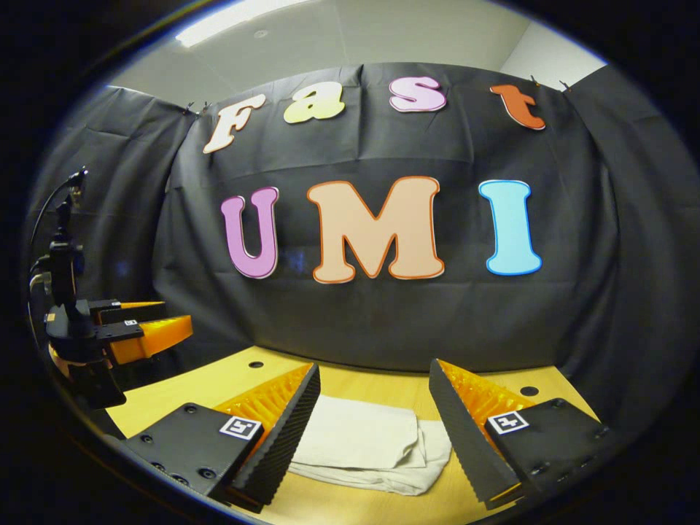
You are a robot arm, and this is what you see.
- the trousers at 359,441/the spot at pixel 207,259 closer to camera: trousers at 359,441
- farther from lens, the spot at pixel 362,426 or the spot at pixel 461,348: spot at pixel 461,348
- line length the spot at pixel 207,259 to the trousers at 359,441 (centimetres): 82.4
